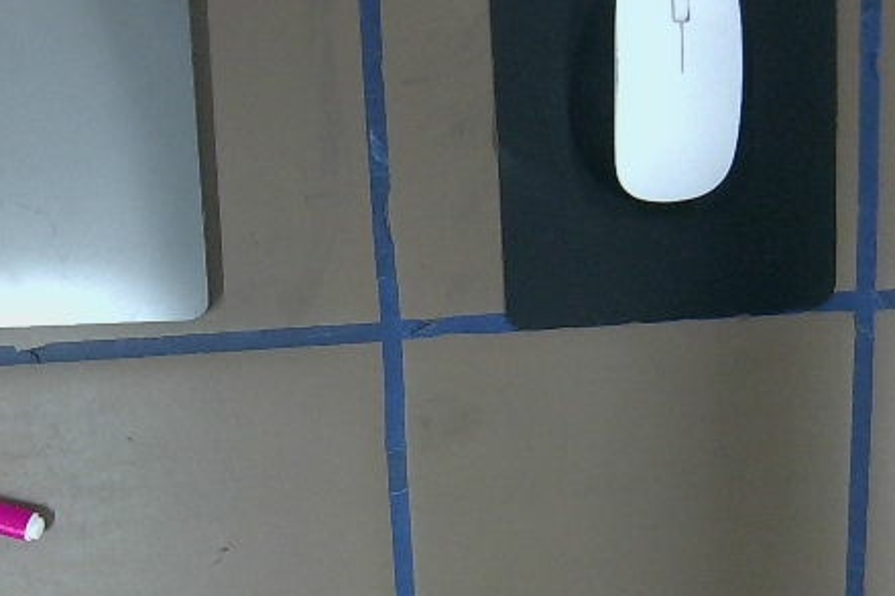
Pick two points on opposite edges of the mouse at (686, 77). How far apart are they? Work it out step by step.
Actual size ≈ 5.9 cm
Edge pixels: (616, 76), (744, 78)
Size in pixels = √((744 - 616)² + (78 - 76)²) = 128 px
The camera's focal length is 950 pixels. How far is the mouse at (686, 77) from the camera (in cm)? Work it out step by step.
Distance from the camera = focal length · actual size / size in pixels = 950 · 5.9 / 128 = 43.8 cm
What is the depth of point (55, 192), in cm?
46.0
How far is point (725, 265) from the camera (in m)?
0.471
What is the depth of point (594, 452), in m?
0.490
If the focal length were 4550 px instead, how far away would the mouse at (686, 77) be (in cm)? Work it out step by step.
Distance from the camera = focal length · actual size / size in pixels = 4550 · 5.9 / 128 = 209.7 cm
